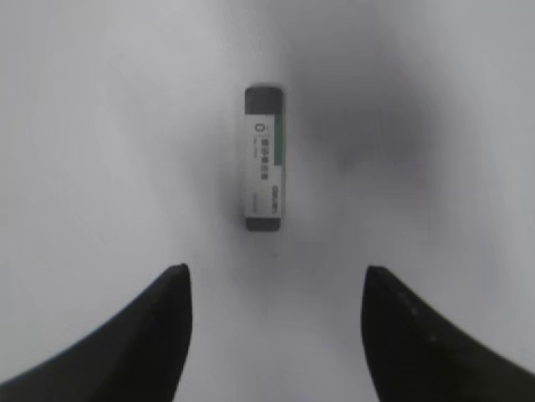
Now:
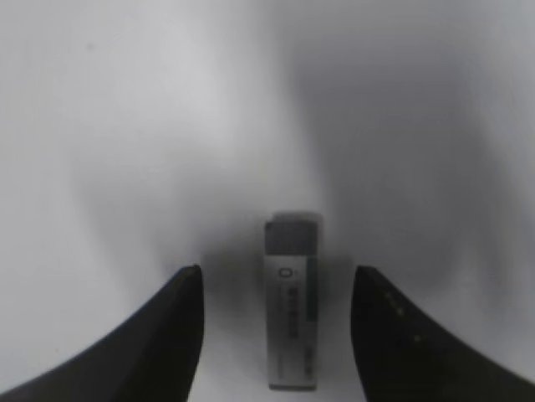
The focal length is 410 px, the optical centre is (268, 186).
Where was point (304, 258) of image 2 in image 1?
[273, 116]
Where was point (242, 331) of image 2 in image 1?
[226, 183]
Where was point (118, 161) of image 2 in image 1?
[135, 42]
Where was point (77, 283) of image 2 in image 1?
[99, 143]
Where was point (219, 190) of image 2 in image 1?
[211, 67]
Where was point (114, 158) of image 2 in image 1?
[132, 39]
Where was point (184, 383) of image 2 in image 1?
on the gripper
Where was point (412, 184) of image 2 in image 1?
[349, 65]
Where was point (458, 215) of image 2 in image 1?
[381, 89]
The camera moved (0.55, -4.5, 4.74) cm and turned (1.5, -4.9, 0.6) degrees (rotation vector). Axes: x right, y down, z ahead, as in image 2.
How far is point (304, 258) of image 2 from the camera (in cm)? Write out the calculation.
Same point in image 1: (273, 116)
Lens distortion: small
Corrected for the turn = (273, 116) rotated by (-1.5, 4.9, -0.6) degrees = (307, 126)
Parallax in y = 126 - 258 = -132 px
Pixels from centre = 126 - 186 = -60 px
Depth = (focal length × move down - pixels from centre × move ahead) / parallax = (410 × (-4.5) - (-60) × 4.74) / (-132) = (-1845 - (-284.4)) / (-132) = -1560.6 / (-132) = 11.8 cm
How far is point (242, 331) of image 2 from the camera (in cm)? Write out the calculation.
Same point in image 1: (226, 183)
Lens distortion: small
Corrected for the turn = (226, 183) rotated by (-1.5, 4.9, -0.6) degrees = (261, 194)
Parallax in y = 194 - 331 = -137 px
Pixels from centre = 194 - 186 = 8 px
Depth = (focal length × move down - pixels from centre × move ahead) / parallax = (410 × (-4.5) - 8 × 4.74) / (-137) = (-1845 - 37.92) / (-137) = -1882.92 / (-137) = 13.7 cm
